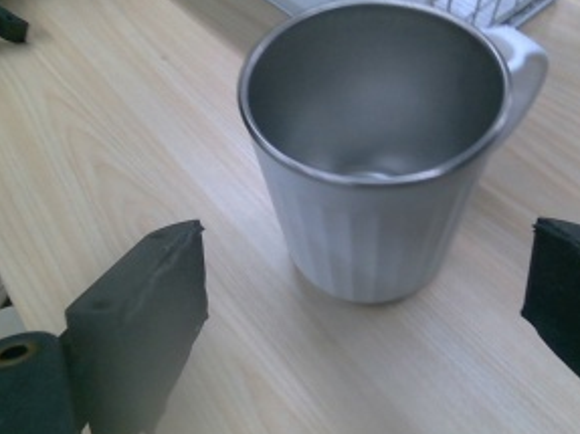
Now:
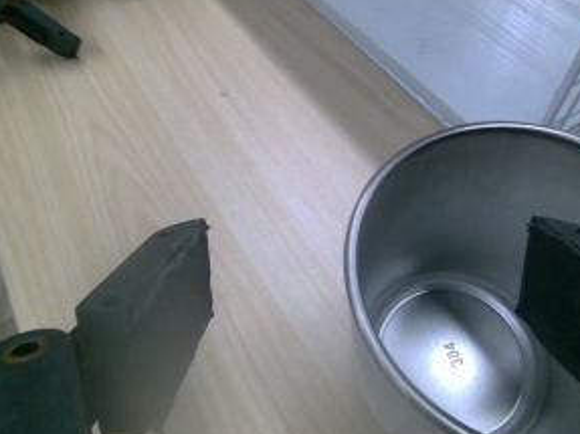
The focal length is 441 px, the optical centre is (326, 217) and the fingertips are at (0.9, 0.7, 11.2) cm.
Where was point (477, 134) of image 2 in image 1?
[343, 13]
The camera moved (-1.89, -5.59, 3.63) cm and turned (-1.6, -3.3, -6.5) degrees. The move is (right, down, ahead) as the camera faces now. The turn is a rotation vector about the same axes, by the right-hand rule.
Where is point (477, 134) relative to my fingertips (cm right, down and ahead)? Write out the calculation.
Match in image 1: (343, 13)
Lens distortion: small
Without the rotation = (343, 13) rotated by (1.6, 3.3, 6.5) degrees = (393, 1)
Disparity in y = 1 - 134 = -133 px
Pixels from centre = 1 - 217 = -216 px
Depth = (focal length * move down - pixels from centre * move ahead) / disparity = (441 * (-5.59) - (-216) * 3.63) / (-133) = (-2465.19 - (-784.08)) / (-133) = -1681.11 / (-133) = 12.6 cm
Right of the camera = (x - centre x) * depth / focal length = (477 - 326) * 12.6 / 441 = 4.3 cm
Down from the camera = (y - centre y) * depth / focal length = (134 - 217) * 12.6 / 441 = -2.4 cm
Offset = (right, down, depth) - fingertips = (4.3, -2.4, 12.6) - (0.9, 0.7, 11.2) = (3.4, -3.1, 1.4) cm
Is that point where the fingertips would close? no
